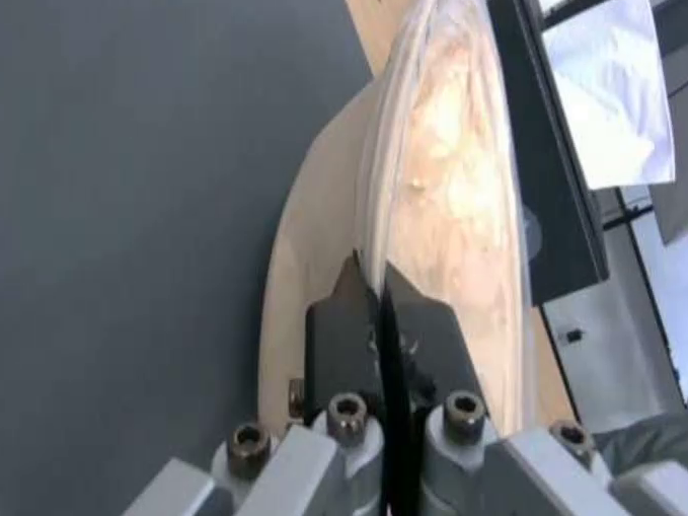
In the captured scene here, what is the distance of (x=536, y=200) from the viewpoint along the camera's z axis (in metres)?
0.41

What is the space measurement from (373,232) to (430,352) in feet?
0.12

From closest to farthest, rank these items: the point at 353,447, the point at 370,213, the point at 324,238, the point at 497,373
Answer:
the point at 353,447 < the point at 370,213 < the point at 324,238 < the point at 497,373

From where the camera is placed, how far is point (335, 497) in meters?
0.08

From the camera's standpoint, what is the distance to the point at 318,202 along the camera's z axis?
0.556ft

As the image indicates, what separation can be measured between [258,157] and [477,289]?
10.8 centimetres

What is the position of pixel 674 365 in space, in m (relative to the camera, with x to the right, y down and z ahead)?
(1.630, 0.400, 2.468)

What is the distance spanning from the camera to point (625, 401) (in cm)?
263.4

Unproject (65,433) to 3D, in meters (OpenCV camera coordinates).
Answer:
(-0.074, 0.035, 0.125)

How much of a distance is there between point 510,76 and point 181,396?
0.33 m

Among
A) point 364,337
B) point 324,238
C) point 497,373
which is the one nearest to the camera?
point 364,337

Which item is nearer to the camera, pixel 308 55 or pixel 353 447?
pixel 353 447

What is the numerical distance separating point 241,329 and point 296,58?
0.13 m

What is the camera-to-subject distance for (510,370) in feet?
0.73

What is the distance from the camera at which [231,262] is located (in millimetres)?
190

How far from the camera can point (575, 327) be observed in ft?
8.83

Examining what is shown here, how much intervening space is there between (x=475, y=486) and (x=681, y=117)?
67.16 inches

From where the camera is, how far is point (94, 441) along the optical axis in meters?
0.13

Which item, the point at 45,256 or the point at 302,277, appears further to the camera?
the point at 302,277

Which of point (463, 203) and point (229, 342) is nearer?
point (229, 342)

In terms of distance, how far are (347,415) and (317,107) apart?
0.20 m

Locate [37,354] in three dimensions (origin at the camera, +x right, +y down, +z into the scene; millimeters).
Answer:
(-80, 19, 125)

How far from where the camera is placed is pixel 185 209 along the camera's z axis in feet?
0.58
